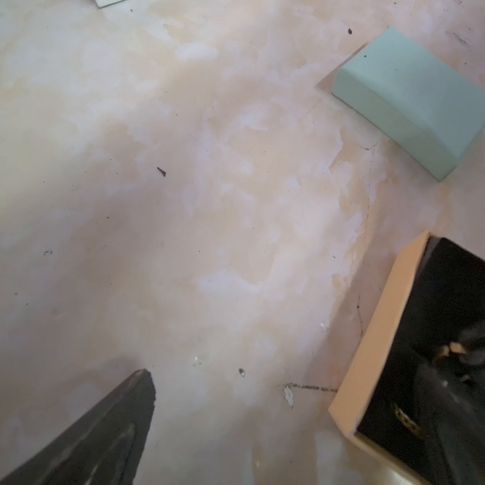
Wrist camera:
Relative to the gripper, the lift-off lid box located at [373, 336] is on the right.
